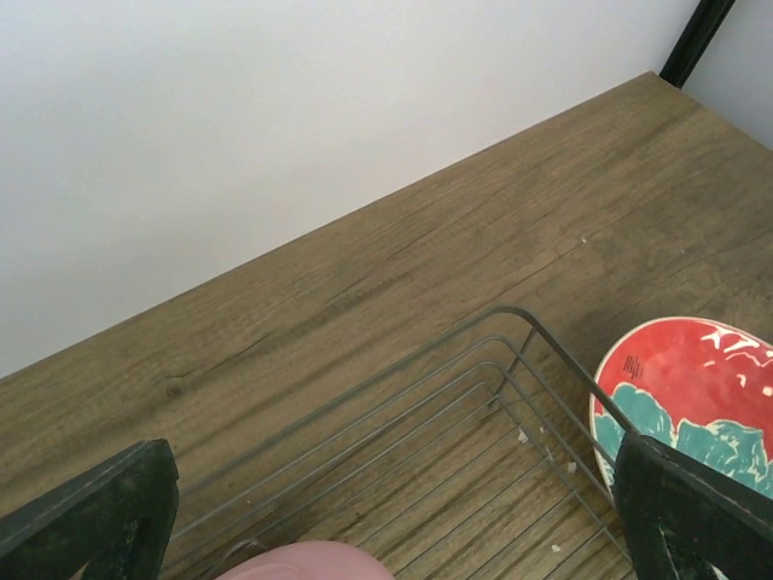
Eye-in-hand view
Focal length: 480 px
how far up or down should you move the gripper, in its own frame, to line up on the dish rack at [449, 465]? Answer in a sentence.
Move the gripper 21.6 cm down.
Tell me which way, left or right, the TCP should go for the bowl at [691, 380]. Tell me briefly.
From what I can see, right.
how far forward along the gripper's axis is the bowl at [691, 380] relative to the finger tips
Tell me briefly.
Estimated 25.7 cm.
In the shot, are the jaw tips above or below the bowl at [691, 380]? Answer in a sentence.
In the shot, the jaw tips are below the bowl at [691, 380].
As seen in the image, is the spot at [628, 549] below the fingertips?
Yes.
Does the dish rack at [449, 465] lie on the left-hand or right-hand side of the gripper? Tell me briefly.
Confirmed: right.
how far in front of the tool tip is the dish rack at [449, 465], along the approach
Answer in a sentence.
I'd say 21.7 cm.
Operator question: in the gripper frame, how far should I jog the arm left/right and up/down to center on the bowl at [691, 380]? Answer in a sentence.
It's 25.2 cm right and 16.0 cm down.
